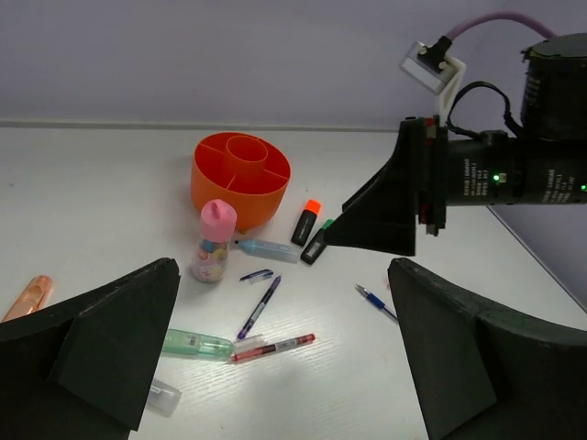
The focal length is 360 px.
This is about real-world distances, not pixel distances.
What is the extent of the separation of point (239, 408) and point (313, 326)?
146mm

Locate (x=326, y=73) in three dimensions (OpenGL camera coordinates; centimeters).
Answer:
(6.6, 33.5, -79.0)

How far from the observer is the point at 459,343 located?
88 millimetres

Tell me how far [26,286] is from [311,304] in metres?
0.356

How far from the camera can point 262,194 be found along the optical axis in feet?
1.674

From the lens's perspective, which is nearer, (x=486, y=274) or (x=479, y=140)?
(x=479, y=140)

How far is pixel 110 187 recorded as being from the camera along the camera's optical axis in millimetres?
554

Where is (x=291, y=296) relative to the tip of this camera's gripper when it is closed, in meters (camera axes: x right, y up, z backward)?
(-0.001, -0.087, -0.370)

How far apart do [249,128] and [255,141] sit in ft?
0.894

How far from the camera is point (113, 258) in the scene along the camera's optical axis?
1.554 ft

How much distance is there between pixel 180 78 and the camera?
26.48 inches

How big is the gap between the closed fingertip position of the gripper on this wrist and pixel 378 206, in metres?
0.153

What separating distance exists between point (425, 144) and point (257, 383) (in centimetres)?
32.7

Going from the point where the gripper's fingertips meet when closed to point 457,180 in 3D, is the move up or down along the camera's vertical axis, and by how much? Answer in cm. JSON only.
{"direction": "up", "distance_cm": 5.1}

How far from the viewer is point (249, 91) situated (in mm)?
750

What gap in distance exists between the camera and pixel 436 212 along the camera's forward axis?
28.4 cm

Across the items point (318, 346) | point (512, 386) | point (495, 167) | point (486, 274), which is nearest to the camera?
point (512, 386)

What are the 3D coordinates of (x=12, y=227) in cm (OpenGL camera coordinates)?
(-36.8, -0.4, -46.0)

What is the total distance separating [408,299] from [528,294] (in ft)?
2.299

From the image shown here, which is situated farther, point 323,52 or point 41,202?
point 323,52

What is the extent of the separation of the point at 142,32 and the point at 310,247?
452mm

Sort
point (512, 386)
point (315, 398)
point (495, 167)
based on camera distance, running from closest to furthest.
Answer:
1. point (512, 386)
2. point (495, 167)
3. point (315, 398)

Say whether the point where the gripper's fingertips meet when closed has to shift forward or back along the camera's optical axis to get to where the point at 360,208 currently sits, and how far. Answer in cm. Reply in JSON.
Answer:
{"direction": "forward", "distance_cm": 13.8}

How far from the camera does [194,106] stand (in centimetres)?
72.8

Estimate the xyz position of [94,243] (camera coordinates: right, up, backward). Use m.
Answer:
(-0.272, -0.025, -0.480)

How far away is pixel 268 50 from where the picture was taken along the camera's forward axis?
27.49 inches

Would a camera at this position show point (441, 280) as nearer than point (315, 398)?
Yes
